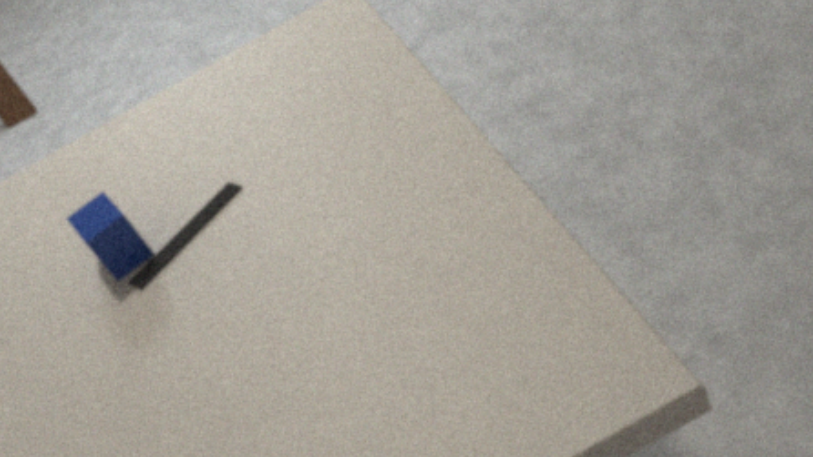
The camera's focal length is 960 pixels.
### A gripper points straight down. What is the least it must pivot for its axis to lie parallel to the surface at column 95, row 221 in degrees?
approx. 89°

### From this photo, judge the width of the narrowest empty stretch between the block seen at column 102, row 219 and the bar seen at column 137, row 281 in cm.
approx. 0.6 cm

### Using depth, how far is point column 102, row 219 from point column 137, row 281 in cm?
approx. 7.1 cm

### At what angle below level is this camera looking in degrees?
approx. 38°

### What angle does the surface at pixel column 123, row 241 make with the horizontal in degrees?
approx. 90°

